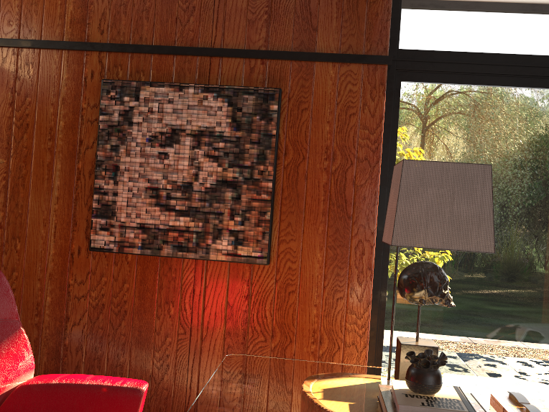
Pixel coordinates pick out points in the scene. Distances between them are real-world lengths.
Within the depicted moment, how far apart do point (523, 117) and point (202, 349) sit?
6.45ft

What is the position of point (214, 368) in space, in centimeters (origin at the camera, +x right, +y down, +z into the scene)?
(-30, 81, 319)

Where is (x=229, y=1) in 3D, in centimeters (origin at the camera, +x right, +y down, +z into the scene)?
(-23, -103, 321)

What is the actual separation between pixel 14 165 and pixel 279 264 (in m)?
1.47

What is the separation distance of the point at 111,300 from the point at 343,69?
1.65 meters

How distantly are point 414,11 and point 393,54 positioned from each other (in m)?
0.24

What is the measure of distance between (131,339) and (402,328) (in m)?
1.37

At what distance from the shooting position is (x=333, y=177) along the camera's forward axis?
3.16m

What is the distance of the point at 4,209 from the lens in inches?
129

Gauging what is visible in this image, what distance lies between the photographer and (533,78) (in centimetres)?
316

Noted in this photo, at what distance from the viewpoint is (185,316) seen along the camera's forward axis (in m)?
3.20

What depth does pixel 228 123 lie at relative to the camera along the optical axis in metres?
3.15

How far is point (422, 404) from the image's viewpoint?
1656 mm

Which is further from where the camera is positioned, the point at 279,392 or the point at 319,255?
the point at 319,255

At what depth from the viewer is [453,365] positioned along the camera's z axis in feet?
10.4

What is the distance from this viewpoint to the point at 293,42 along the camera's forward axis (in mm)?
3179

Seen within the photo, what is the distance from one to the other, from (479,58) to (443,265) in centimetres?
104

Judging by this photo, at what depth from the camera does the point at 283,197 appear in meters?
3.17

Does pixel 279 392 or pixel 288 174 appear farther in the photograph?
pixel 288 174

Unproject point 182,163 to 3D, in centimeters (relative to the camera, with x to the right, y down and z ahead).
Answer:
(-46, -21, 314)
